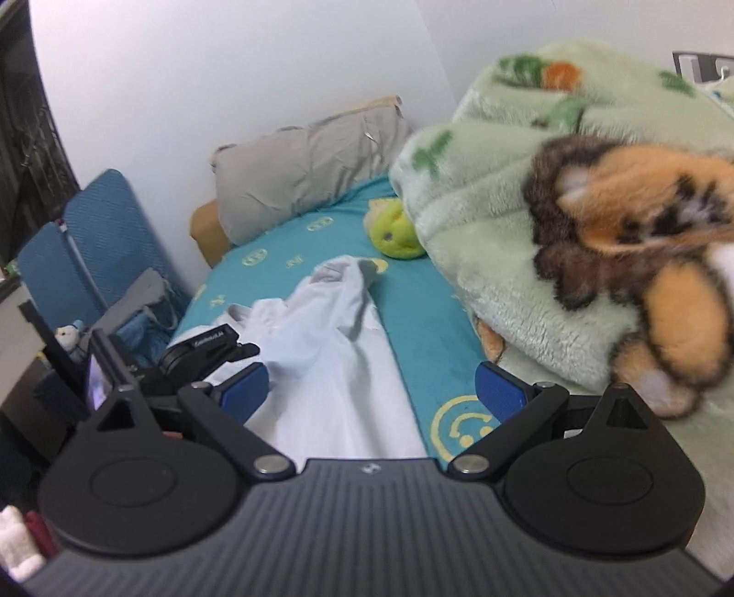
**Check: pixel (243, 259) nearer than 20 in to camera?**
No.

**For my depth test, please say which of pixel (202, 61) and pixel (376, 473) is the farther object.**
Pixel (202, 61).

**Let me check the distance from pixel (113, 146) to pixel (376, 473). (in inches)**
57.8 in.

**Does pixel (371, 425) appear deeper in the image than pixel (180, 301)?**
No.

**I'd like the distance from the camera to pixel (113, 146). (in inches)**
37.7 in.

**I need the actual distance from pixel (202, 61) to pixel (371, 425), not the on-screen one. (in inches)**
50.2 in.

